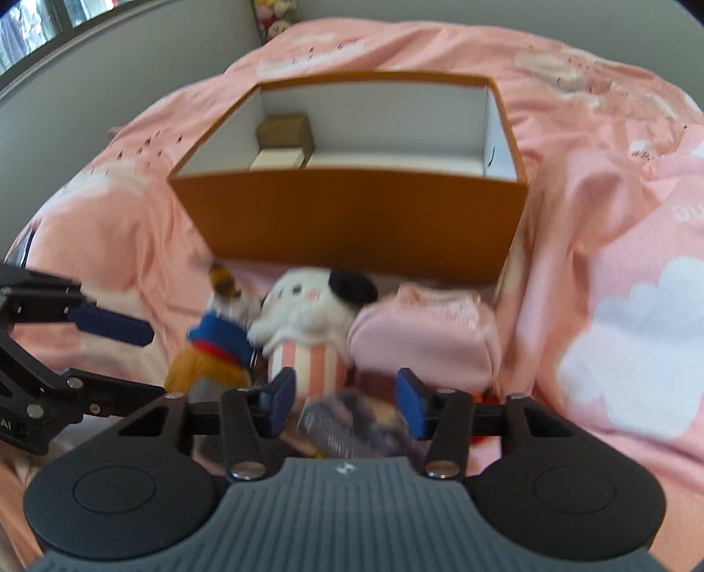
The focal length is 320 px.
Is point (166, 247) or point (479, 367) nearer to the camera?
point (479, 367)

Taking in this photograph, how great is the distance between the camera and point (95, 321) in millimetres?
158

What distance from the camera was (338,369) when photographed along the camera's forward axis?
0.220 metres

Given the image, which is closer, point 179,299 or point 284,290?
point 284,290

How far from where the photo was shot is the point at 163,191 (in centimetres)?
39.1

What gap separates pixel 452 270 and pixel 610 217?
0.151m

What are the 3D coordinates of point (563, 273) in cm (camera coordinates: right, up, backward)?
(15.7, 1.7, -20.2)

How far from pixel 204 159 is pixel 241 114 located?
0.309ft

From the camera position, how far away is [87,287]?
0.249m

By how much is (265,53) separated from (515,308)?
918mm

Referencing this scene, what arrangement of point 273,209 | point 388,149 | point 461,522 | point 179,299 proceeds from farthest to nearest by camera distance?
point 388,149 → point 179,299 → point 273,209 → point 461,522

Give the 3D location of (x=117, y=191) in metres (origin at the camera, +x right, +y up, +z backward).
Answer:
(-0.288, 0.133, -0.328)

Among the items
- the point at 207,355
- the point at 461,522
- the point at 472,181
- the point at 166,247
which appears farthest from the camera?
the point at 166,247

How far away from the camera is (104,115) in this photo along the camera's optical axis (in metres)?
0.992

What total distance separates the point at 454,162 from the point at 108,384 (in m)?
0.414

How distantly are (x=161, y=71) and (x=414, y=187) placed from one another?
170.1 centimetres

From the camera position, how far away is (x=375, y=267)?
0.300 metres

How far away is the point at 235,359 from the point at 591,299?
271 mm

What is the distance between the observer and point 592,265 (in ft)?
0.634

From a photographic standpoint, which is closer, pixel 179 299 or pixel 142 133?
pixel 179 299

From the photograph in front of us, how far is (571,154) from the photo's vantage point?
25.1 centimetres

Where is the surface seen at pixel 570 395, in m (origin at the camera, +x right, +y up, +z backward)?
(0.144, -0.064, -0.170)

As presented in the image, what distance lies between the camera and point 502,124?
253 millimetres
